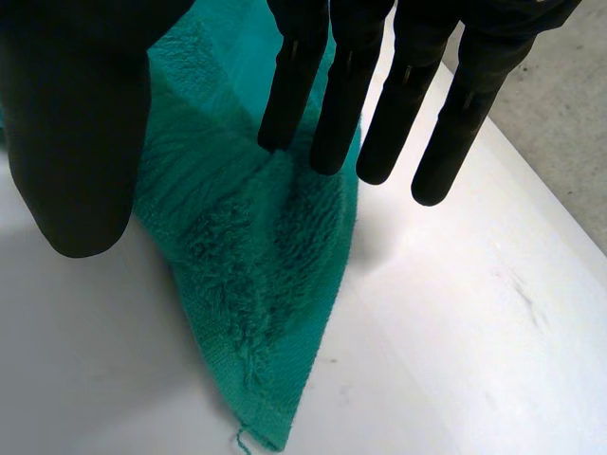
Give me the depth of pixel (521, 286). about 26.8 cm
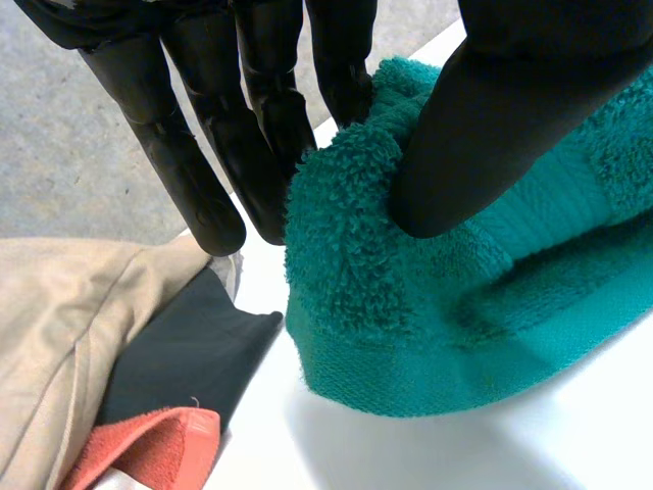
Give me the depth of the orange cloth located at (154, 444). about 20.3 cm
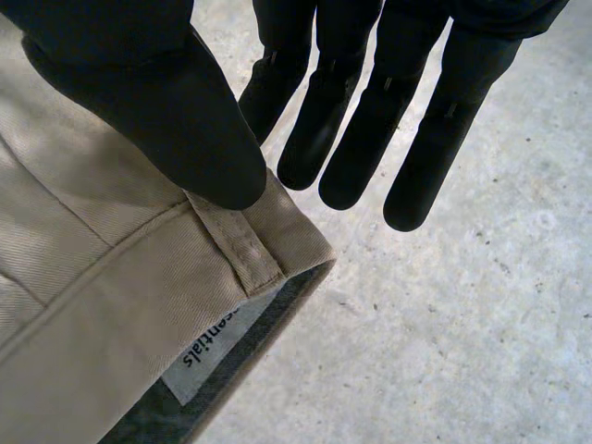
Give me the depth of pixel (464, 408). about 65.3 cm
